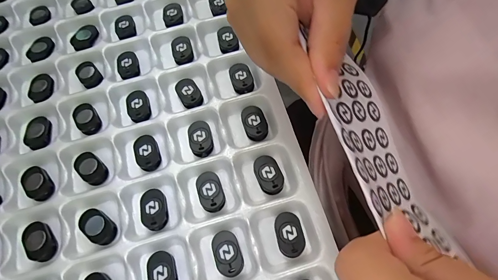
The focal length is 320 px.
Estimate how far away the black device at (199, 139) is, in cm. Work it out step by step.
Endpoints: (197, 121), (203, 157)
Actual size ~ 2.8 cm
Apparent size = sqrt((203 - 197)**2 + (157 - 121)**2) = 36 px
Depth = focal length * actual size / apparent size = 320 * 2.8 / 36 = 24.9 cm
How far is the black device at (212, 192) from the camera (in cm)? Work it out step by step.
Endpoints: (205, 172), (215, 212)
Actual size ~ 3.0 cm
Apparent size = sqrt((215 - 205)**2 + (212 - 172)**2) = 41 px
Depth = focal length * actual size / apparent size = 320 * 3.0 / 41 = 23.4 cm
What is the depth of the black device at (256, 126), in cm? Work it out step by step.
Endpoints: (249, 106), (260, 141)
Actual size ~ 2.9 cm
Apparent size = sqrt((260 - 249)**2 + (141 - 106)**2) = 37 px
Depth = focal length * actual size / apparent size = 320 * 2.9 / 37 = 25.1 cm
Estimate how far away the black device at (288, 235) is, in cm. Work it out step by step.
Endpoints: (284, 212), (295, 257)
Actual size ~ 3.2 cm
Apparent size = sqrt((295 - 284)**2 + (257 - 212)**2) = 46 px
Depth = focal length * actual size / apparent size = 320 * 3.2 / 46 = 22.3 cm
